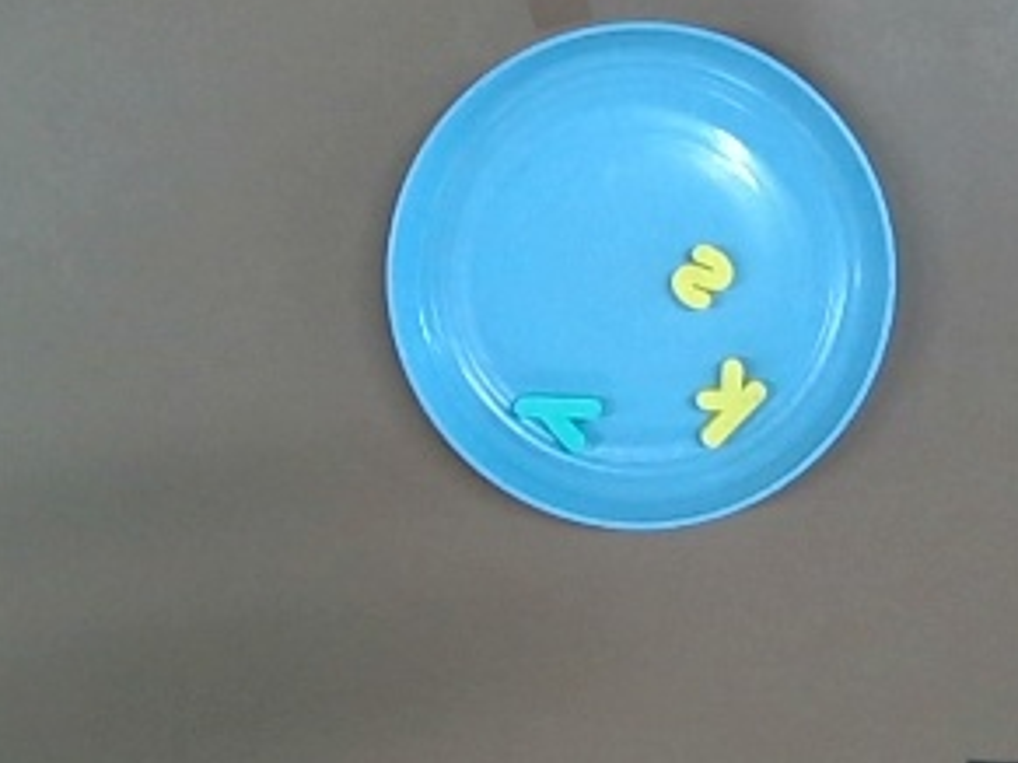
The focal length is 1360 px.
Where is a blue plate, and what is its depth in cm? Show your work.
Location: (624, 145)
Endpoints: (390, 276), (893, 276)
Span in the image = 893 − 390 = 503 px
Physical span ≈ 19.7 cm
Distance = focal length × physical span ÷ span in the image = 1360 × 19.7 ÷ 503 = 53.3 cm
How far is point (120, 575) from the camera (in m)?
0.559
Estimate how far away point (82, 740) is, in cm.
56.4
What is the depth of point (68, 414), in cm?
55.3
